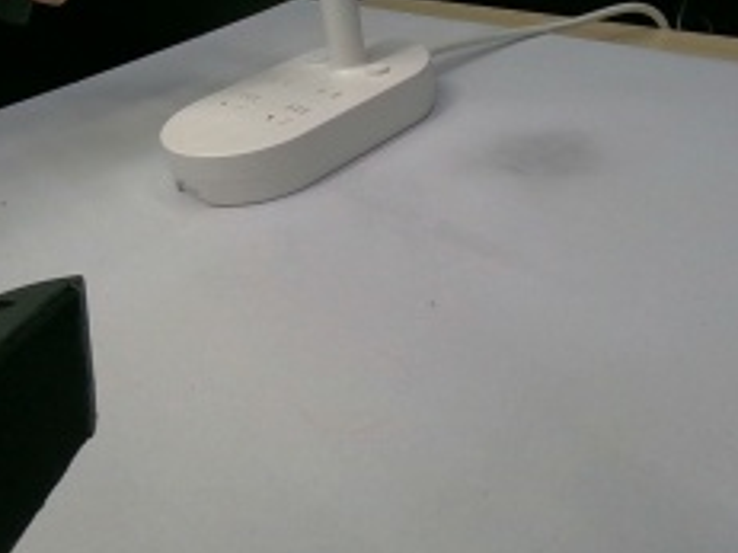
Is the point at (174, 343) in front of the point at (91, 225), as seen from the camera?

yes

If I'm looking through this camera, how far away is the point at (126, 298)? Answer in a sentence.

The camera sees the point at (126, 298) at a depth of 309 mm.

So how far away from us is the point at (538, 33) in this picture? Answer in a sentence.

The z-distance from the camera to the point at (538, 33) is 501 mm.

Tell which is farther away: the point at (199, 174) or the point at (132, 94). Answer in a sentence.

In terms of distance to the camera, between the point at (199, 174) and the point at (132, 94) the larger belongs to the point at (132, 94).

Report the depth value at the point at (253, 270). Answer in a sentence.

Relative to the camera, the point at (253, 270) sits at a depth of 312 mm.

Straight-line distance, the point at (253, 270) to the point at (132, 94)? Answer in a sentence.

The Euclidean distance from the point at (253, 270) to the point at (132, 94) measures 305 mm.

